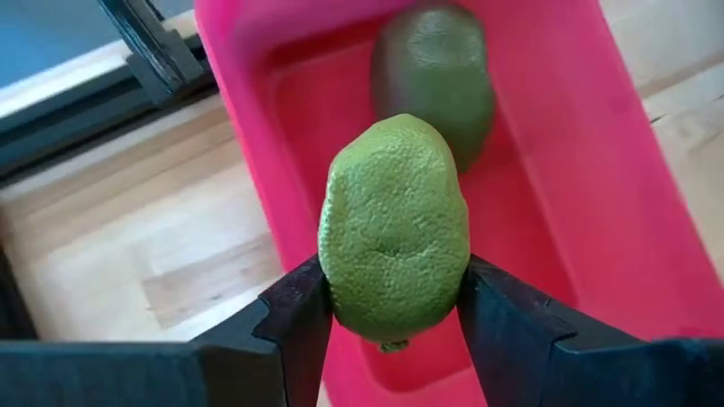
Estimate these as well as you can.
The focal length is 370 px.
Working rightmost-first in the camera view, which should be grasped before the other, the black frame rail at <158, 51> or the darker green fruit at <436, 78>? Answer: the darker green fruit
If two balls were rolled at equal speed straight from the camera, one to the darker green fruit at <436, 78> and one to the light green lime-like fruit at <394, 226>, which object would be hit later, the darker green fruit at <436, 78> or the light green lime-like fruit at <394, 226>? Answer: the darker green fruit
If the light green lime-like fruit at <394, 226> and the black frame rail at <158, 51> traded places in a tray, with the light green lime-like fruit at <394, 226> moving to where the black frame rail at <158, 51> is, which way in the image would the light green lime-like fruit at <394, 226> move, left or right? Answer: left
